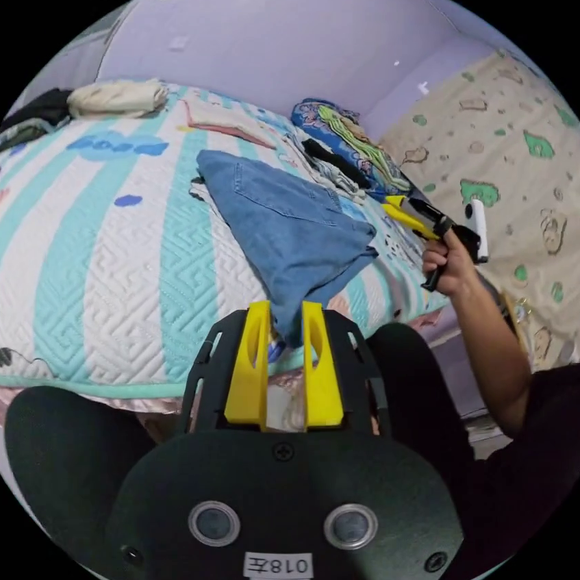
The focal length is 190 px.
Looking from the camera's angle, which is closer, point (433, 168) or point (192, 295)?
point (192, 295)

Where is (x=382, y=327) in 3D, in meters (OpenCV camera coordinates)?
(0.270, 0.106, 0.518)

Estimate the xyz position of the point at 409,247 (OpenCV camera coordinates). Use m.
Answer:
(0.730, -0.269, 1.036)

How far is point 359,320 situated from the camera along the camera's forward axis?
1.491 ft

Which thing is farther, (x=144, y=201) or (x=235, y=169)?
(x=235, y=169)

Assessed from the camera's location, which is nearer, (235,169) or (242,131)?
(235,169)

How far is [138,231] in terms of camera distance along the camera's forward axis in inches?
9.08

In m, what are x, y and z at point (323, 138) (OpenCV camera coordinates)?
(0.256, -1.163, 1.215)

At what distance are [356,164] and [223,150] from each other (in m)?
0.900

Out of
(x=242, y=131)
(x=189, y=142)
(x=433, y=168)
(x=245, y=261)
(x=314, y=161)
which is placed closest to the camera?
(x=245, y=261)

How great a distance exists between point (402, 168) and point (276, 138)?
1.163m

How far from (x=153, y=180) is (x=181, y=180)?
0.061 m

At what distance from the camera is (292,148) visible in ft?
2.777

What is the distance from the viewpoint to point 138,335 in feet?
0.607

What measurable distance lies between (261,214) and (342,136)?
1423 millimetres

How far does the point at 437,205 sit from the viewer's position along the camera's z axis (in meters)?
1.103

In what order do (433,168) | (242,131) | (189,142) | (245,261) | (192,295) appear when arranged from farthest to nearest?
(433,168), (242,131), (189,142), (245,261), (192,295)

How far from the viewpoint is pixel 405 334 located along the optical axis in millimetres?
482

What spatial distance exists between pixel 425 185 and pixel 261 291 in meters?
1.614

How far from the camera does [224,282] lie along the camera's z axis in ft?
0.899

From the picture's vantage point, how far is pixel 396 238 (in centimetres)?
104.0

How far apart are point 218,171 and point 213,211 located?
0.099m

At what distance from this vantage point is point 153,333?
0.648 ft
